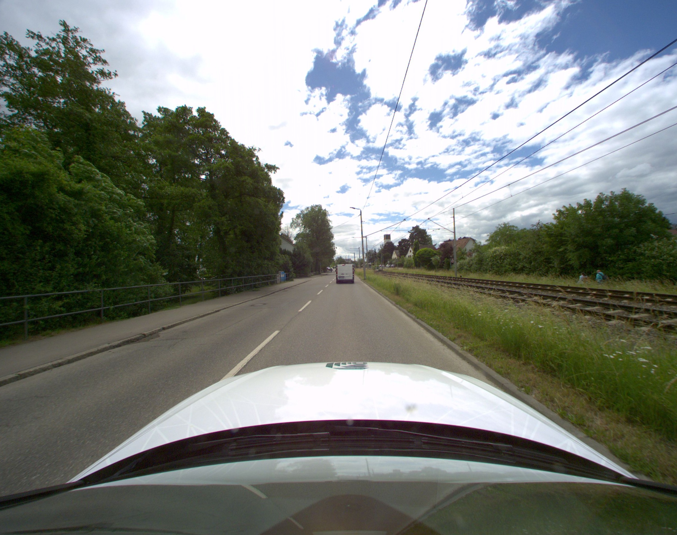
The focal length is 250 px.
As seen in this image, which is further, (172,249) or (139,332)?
(172,249)

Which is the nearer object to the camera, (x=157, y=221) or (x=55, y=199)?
(x=55, y=199)

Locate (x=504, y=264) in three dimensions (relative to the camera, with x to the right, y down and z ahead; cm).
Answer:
(2063, -20, 3234)

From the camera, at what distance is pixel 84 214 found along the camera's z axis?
7.95 m

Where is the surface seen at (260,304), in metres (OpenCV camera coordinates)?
(-3.99, 1.82, 12.23)

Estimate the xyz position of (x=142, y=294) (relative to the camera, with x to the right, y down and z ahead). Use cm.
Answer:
(-822, 113, 1037)

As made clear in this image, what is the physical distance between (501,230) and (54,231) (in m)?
70.2

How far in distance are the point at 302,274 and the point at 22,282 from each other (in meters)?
47.9

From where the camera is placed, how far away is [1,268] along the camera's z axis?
23.1ft

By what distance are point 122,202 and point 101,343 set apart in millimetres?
6778

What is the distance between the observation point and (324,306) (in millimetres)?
10100

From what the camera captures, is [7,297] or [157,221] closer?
[7,297]

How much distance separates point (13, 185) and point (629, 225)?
32.3 m

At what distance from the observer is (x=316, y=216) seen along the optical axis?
69206 millimetres

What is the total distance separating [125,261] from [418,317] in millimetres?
10609

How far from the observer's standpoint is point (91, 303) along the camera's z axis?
8005 mm

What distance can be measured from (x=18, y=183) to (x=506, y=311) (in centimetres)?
1119

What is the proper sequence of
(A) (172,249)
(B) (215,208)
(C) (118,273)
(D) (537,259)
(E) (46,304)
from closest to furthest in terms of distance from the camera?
(E) (46,304) → (C) (118,273) → (B) (215,208) → (A) (172,249) → (D) (537,259)

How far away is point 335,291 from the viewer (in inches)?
667

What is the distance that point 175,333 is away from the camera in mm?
6970

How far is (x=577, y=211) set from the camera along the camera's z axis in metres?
20.7

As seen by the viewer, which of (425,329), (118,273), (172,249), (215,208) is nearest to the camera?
(425,329)

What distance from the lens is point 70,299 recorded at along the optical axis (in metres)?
7.42
